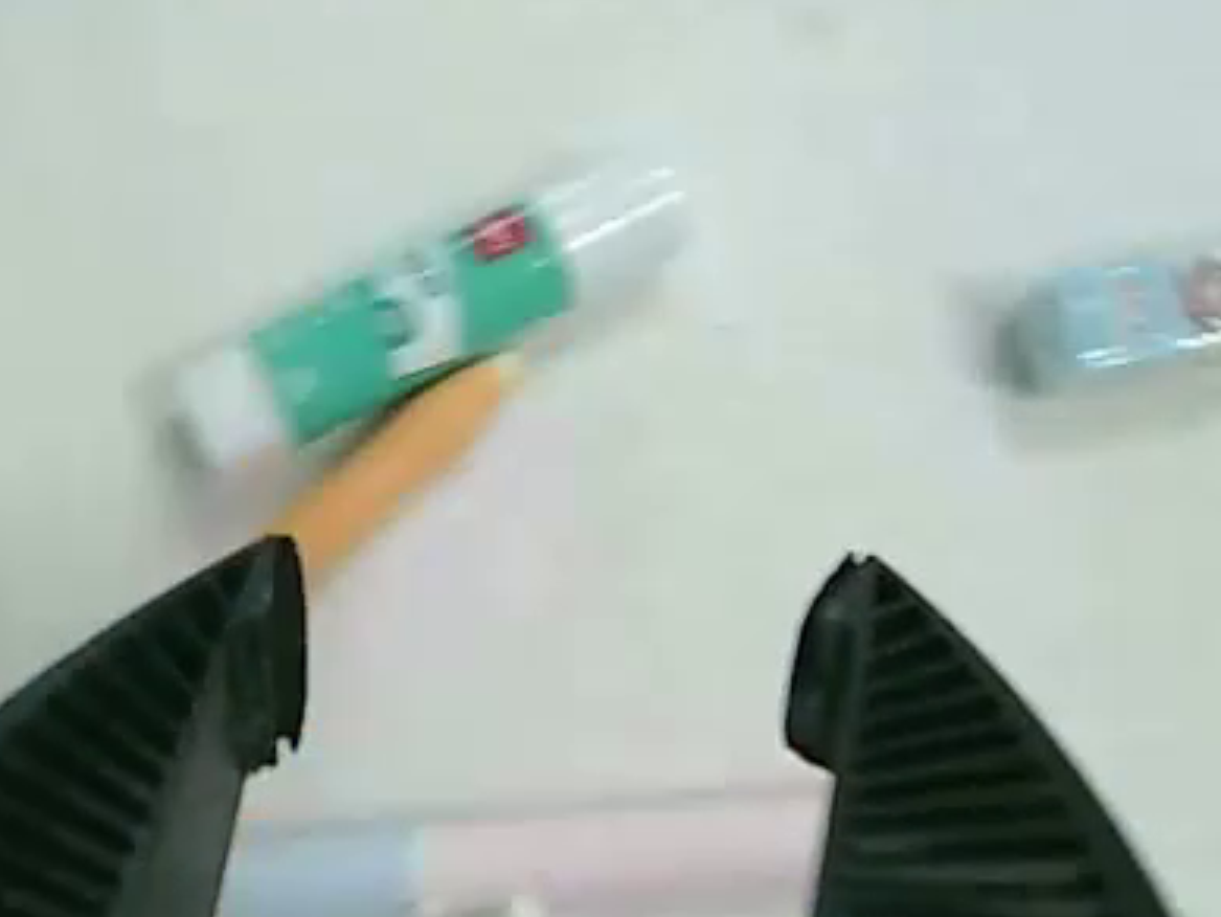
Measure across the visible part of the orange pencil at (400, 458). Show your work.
Real size ~ 1.3 cm
Endpoints: (375, 430), (428, 489)
Size in pixels = sqrt((428 - 375)**2 + (489 - 430)**2) = 79 px
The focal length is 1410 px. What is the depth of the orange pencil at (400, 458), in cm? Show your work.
Depth = focal length * real size / size in pixels = 1410 * 1.3 / 79 = 23.2 cm
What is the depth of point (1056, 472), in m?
0.232
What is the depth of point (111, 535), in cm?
23.5
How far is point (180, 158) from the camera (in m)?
0.255
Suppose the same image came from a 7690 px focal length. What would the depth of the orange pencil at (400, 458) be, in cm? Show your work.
Depth = focal length * real size / size in pixels = 7690 * 1.3 / 79 = 126.5 cm
